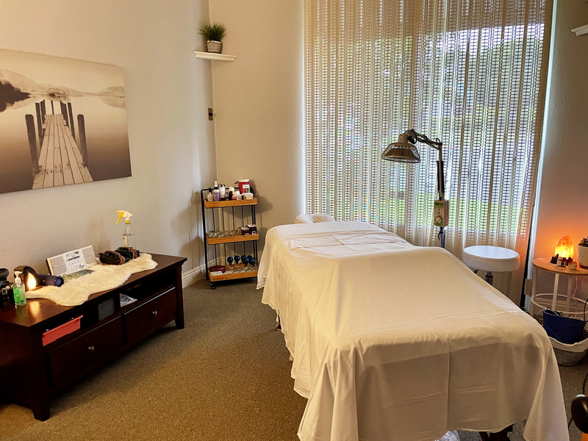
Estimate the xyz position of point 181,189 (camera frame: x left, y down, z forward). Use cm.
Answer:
(94, -26, 365)

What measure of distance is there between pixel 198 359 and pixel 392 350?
1.47 m

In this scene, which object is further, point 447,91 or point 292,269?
point 447,91

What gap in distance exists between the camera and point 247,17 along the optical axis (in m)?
3.76

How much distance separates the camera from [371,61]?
350 cm

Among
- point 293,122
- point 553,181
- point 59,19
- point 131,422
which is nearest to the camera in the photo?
point 131,422

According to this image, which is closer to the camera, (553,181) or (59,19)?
(59,19)

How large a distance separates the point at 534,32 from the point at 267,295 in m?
2.58

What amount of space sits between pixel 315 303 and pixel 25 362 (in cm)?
138

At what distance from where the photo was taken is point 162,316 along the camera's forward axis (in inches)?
112

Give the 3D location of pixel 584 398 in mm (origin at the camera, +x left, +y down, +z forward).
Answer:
(-595, 365, 893)

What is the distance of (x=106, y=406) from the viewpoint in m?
2.16

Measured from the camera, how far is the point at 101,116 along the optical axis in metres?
2.80

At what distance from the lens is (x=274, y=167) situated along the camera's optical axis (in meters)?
3.94

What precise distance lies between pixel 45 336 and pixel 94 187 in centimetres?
109

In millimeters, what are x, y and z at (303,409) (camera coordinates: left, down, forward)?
(-45, 925, 2139)

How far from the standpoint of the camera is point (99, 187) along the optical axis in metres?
2.85

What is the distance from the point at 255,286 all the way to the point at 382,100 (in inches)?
74.4

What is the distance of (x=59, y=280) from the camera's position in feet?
7.70

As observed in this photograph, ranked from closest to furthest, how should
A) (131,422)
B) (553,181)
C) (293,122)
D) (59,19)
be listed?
1. (131,422)
2. (59,19)
3. (553,181)
4. (293,122)

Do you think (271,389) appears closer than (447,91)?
Yes

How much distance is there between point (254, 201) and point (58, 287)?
181cm

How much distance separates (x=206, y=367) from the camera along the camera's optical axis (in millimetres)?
2514
